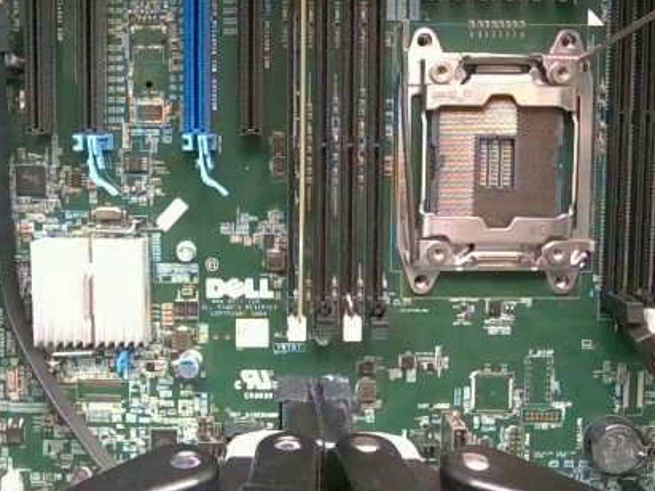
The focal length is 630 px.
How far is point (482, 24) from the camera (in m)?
0.242
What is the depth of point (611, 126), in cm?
24.2
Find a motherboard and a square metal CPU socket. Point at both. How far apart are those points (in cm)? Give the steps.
Motherboard: pixel (329, 145), depth ≈ 24.3 cm
Square metal CPU socket: pixel (494, 158), depth ≈ 24.3 cm
Difference in the image plane ≈ 6.5 cm
Depth difference = 24.3 − 24.3 = 0.0 cm
Straight-line distance = √(difference in the image plane² + depth difference²) = √(6.5² + 0.0²) = 6.5 cm
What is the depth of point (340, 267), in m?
0.244
